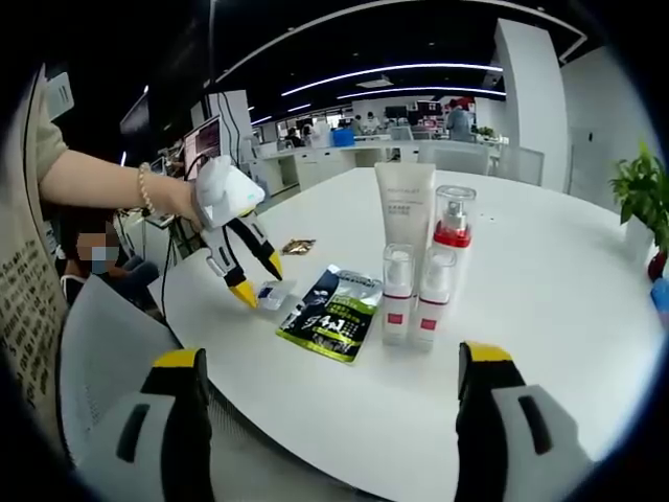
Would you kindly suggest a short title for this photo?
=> Gripper at work in an office
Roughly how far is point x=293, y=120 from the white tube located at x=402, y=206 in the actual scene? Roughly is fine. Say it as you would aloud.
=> twenty feet
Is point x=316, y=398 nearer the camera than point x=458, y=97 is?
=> yes
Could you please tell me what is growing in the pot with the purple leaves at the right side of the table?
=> The potted plant on the right actually has green leaves, not purple ones.
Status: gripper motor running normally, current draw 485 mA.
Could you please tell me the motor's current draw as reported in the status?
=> The reported current draw is 485 mA.
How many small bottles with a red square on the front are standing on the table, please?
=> There are two small bottles with a red square on the front.
